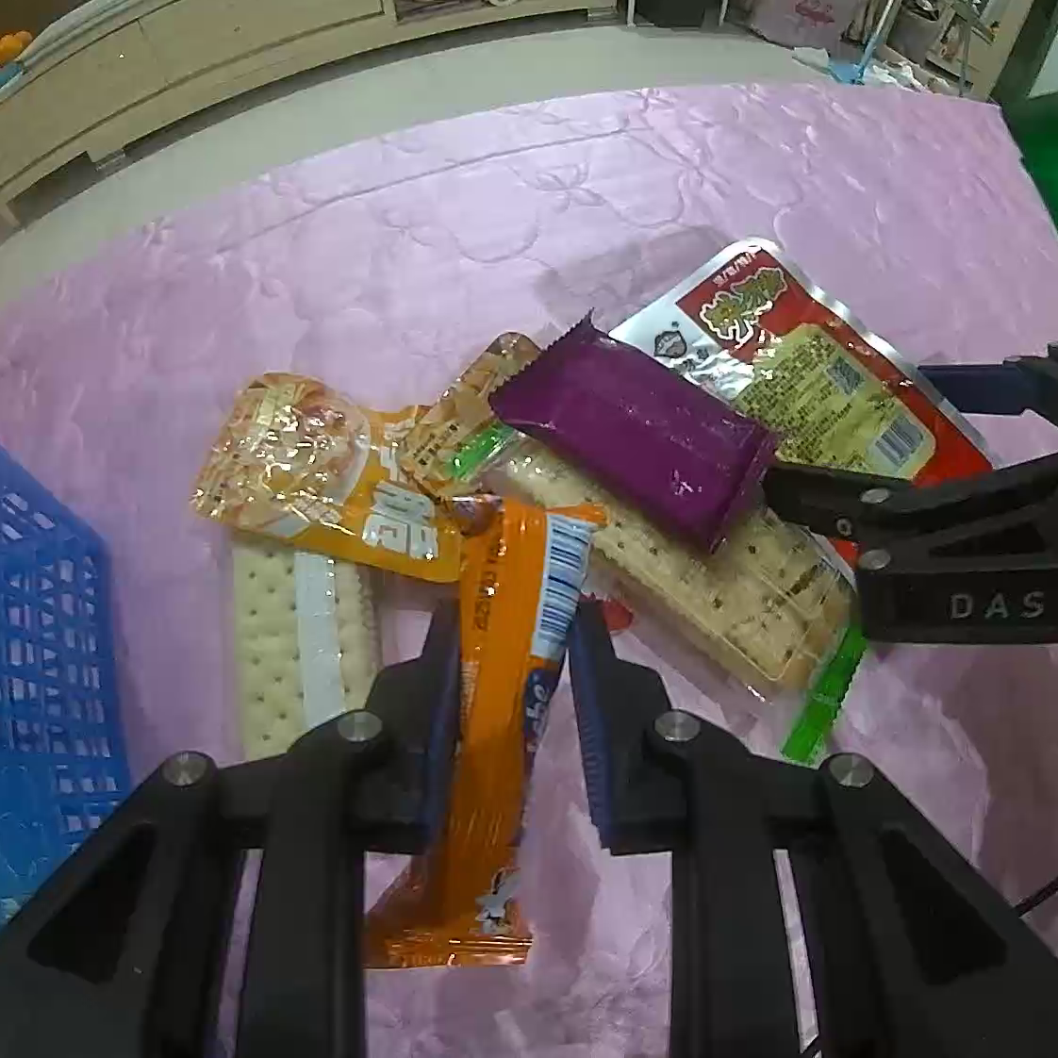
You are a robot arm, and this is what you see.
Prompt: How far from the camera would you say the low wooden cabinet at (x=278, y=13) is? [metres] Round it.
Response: 0.91

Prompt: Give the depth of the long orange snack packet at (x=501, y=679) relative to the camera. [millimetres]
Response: 98

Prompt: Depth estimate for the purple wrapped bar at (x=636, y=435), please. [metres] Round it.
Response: 0.16

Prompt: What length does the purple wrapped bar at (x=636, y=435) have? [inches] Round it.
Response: 3

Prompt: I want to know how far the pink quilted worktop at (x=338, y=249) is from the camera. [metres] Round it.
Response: 0.24

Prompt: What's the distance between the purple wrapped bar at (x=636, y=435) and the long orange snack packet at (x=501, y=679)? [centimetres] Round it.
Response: 9

